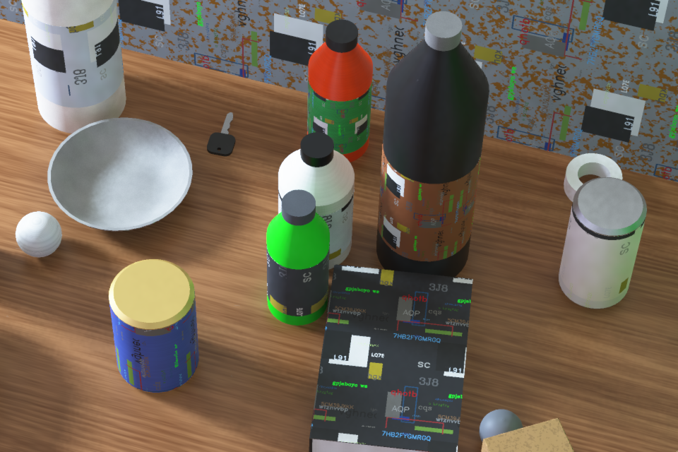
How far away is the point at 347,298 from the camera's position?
69.88 inches

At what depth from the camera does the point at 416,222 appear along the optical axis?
1745 mm

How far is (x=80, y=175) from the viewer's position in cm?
188.4

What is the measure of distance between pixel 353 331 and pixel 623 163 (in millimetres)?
578

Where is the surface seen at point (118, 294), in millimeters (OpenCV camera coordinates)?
(-190, 59, 1674)

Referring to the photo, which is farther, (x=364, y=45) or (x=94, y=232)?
(x=364, y=45)

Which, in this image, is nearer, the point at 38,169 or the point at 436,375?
the point at 436,375

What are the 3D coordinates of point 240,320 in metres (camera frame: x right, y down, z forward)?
(-0.091, 0.088, 1.794)

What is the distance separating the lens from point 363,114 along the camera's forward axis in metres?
1.864

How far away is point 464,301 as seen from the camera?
177.6cm

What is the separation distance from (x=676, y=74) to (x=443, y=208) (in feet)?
1.515

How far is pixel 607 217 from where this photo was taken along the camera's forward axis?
1722 mm

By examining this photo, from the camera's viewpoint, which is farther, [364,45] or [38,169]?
[364,45]

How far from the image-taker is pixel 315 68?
182.6 centimetres

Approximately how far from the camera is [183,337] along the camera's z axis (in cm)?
169.1

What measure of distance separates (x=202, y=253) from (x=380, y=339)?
0.668ft

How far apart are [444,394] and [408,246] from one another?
147 mm
